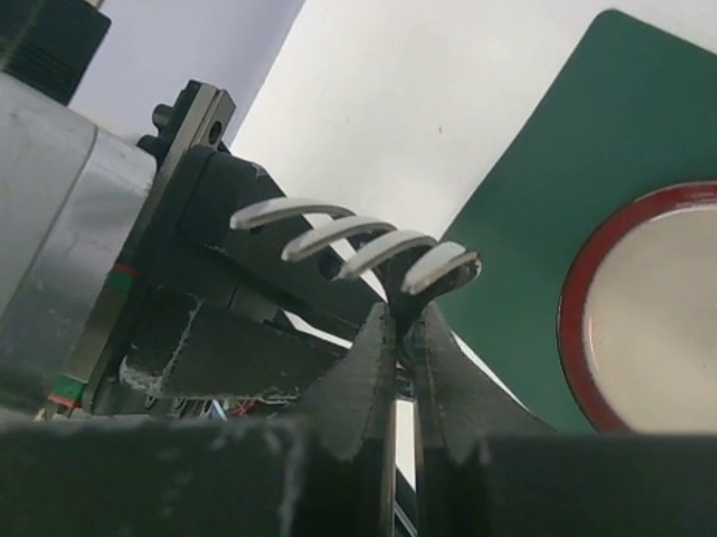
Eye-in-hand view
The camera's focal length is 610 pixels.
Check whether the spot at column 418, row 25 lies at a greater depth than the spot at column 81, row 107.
no
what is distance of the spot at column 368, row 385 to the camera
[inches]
3.7
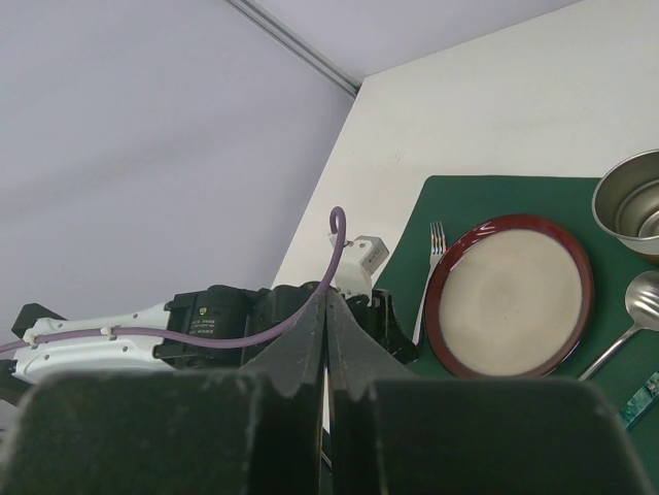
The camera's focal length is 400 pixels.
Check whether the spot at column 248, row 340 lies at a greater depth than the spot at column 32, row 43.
no
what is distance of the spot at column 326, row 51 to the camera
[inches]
37.1
